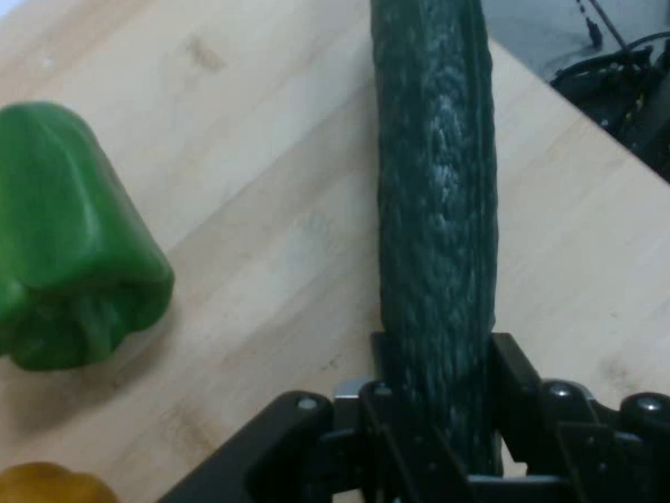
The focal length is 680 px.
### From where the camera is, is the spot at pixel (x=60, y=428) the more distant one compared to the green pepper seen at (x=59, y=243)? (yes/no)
Yes

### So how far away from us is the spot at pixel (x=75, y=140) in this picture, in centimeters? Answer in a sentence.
Relative to the camera, the spot at pixel (x=75, y=140) sits at a depth of 22.0 cm.

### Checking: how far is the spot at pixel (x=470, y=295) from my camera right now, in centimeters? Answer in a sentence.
Seen from the camera, the spot at pixel (x=470, y=295) lies at a depth of 17.0 cm.

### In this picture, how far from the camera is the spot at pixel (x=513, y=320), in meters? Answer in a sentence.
The spot at pixel (x=513, y=320) lies at roughly 0.253 m from the camera.

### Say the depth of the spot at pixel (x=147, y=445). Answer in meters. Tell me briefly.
The depth of the spot at pixel (x=147, y=445) is 0.245 m.

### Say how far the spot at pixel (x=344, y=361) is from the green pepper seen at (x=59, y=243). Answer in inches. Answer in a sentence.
The real-world distance between the spot at pixel (x=344, y=361) and the green pepper seen at (x=59, y=243) is approximately 4.2 in.

